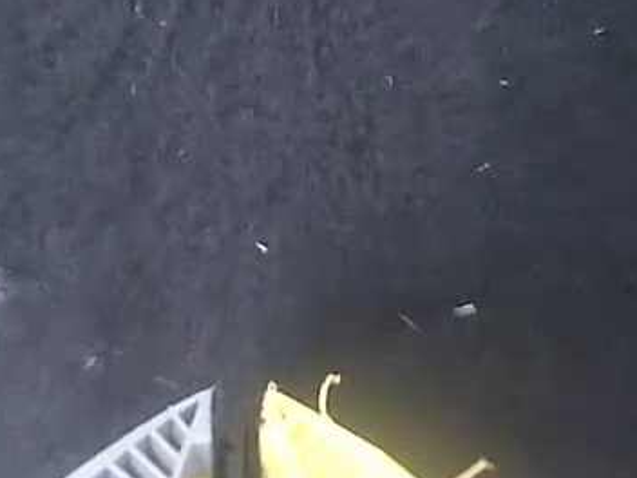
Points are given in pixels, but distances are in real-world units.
distance the spot at column 617, row 185 to the spot at column 422, row 163: 1.4 inches
range to the spot at column 190, row 279: 5.9 inches
the spot at column 422, row 163 distance to camera: 6.0 inches
depth to the spot at column 485, row 96: 6.0 inches
the spot at column 617, row 185 depth from viewpoint: 6.1 inches
camera range to the spot at column 250, row 82: 6.0 inches
Euclidean distance the spot at column 250, row 82 to the spot at column 335, row 386: 2.3 inches
